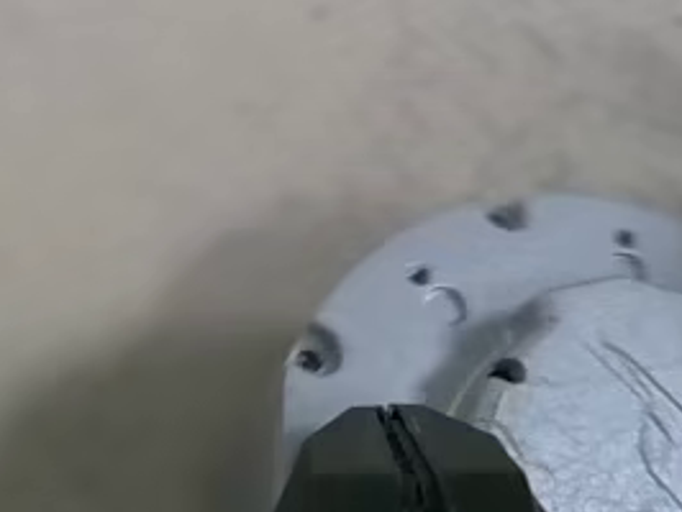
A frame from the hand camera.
Camera-wise, the surface at (x=665, y=326) or the surface at (x=493, y=451), which is closer?
The surface at (x=493, y=451)

Work out whether the surface at (x=44, y=126) or the surface at (x=383, y=385) is the more distant one.
The surface at (x=44, y=126)

the depth at the surface at (x=537, y=218)?
Approx. 13.5 cm

